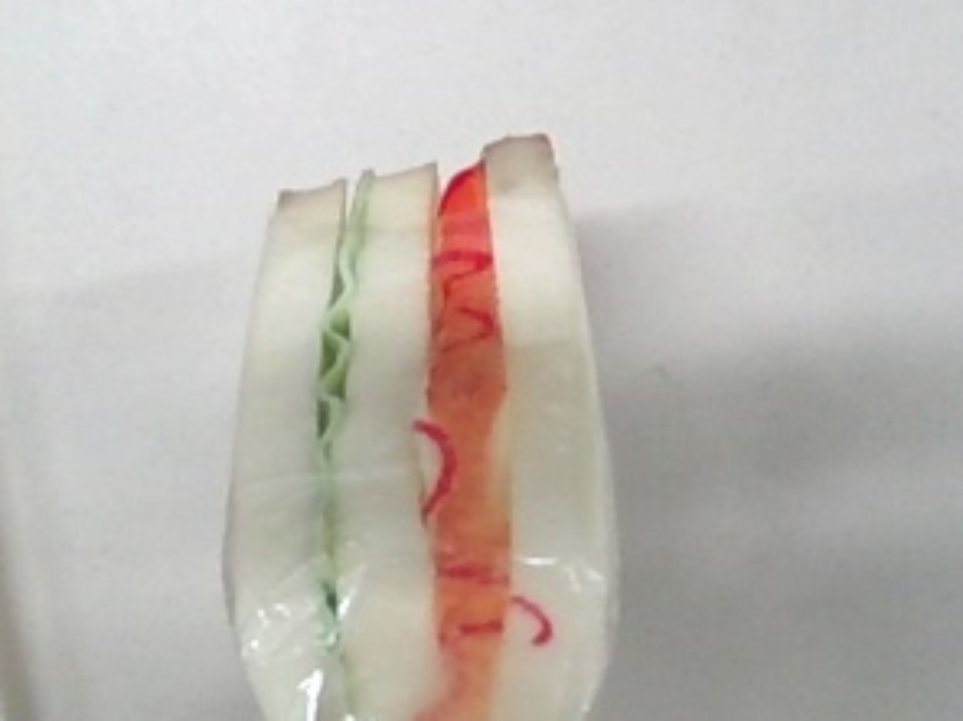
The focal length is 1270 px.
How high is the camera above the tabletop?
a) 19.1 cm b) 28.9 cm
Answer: b) 28.9 cm
